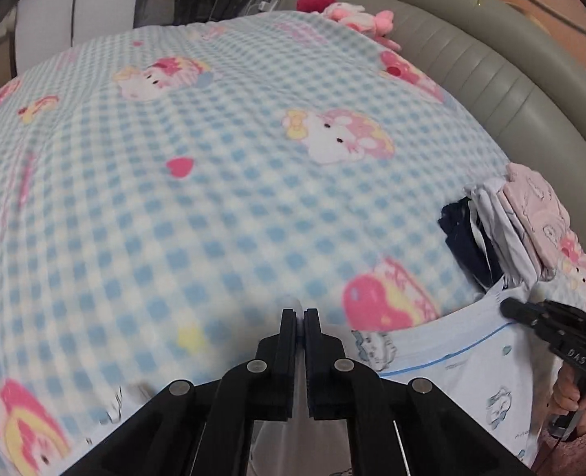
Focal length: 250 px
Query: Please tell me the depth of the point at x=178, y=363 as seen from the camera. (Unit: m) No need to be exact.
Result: 0.14 m
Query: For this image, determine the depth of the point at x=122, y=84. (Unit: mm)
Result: 305 mm
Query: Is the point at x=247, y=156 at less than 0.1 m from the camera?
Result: nope
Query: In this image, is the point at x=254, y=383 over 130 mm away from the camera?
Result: nope
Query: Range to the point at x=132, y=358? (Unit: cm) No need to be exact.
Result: 13 cm
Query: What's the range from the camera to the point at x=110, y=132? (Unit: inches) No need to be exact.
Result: 9 in
